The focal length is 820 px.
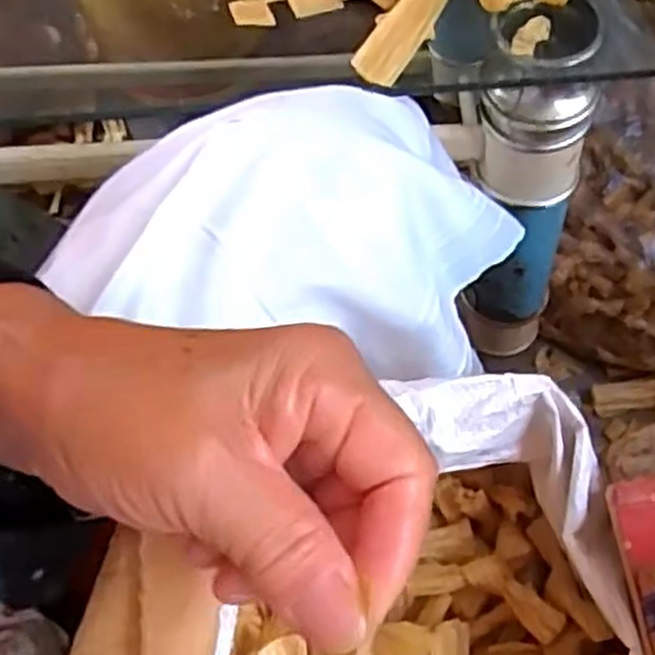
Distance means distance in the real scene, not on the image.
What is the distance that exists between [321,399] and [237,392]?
21 millimetres

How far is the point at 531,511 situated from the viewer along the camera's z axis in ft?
1.342

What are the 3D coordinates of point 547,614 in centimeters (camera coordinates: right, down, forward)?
(10.4, 13.4, 37.8)

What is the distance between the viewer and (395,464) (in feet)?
0.702

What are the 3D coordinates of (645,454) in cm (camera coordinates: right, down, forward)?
(14.8, 5.9, 36.6)

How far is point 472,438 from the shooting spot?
14.08 inches

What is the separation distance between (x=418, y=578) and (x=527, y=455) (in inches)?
3.21

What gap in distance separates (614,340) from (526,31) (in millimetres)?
407

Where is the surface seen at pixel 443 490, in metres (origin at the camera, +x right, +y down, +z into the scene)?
(0.060, 0.082, 0.417)

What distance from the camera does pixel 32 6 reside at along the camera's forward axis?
3.496ft

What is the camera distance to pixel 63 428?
21.7 centimetres

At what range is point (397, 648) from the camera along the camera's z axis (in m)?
0.363

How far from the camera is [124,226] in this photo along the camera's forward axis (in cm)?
41.2

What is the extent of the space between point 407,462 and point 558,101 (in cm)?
35.8

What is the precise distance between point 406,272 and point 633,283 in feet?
1.369

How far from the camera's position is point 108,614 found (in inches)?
11.48

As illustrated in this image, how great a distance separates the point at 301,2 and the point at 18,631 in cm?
36.4

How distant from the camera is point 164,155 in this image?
16.82 inches
